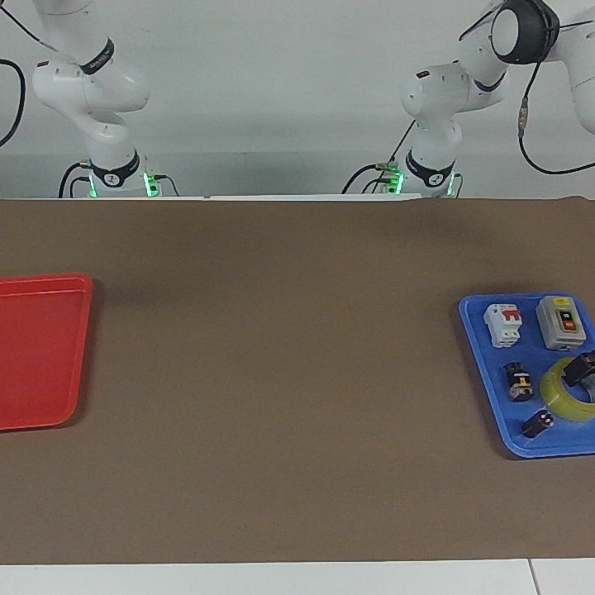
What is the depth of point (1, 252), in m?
1.134
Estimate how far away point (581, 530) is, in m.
0.820
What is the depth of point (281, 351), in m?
1.001
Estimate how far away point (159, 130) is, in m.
1.804
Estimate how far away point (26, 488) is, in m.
0.839
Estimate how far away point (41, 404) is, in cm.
92.2
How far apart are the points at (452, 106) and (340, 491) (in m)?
0.850
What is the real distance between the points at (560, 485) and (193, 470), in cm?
62.2
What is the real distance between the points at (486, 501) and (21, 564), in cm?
74.2
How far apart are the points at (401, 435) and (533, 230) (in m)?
0.634
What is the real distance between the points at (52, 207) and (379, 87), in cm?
111.7
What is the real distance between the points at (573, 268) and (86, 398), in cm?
106.7
